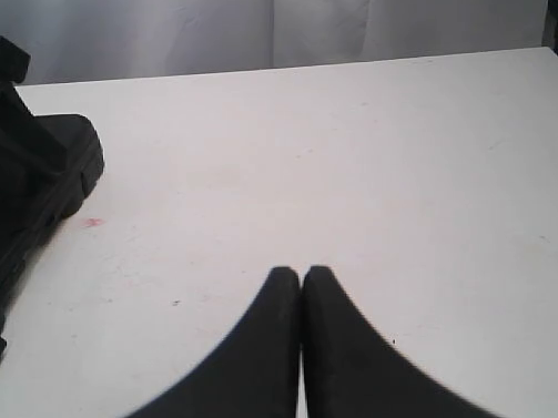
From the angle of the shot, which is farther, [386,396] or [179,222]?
[179,222]

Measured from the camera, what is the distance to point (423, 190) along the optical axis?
449 mm

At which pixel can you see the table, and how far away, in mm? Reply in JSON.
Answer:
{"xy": [382, 142], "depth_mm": 513}

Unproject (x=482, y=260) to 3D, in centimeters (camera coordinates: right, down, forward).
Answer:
(14.1, 3.5, 38.0)

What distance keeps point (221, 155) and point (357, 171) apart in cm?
13.2

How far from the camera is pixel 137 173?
50.6 centimetres

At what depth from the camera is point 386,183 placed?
0.46 m

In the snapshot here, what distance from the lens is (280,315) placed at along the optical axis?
93mm

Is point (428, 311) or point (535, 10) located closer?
point (428, 311)

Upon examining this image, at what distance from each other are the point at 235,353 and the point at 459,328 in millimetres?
285

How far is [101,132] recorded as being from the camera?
1.883 ft

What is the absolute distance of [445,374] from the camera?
0.31 meters

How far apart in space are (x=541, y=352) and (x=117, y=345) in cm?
25.4

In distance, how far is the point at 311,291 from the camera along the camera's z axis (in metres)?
0.10

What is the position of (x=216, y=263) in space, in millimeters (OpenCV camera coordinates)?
(-45, 39, 400)

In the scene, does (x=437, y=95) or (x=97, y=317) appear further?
(x=437, y=95)

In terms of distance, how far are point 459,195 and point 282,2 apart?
1.486 feet

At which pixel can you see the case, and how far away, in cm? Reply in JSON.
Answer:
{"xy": [4, 197], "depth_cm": 41.3}

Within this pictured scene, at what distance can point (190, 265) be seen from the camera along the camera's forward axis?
40.2 centimetres
